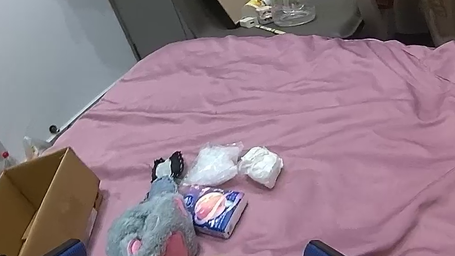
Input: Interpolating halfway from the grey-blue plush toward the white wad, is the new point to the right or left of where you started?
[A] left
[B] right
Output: [B]
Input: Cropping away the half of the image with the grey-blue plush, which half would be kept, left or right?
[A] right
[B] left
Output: [A]
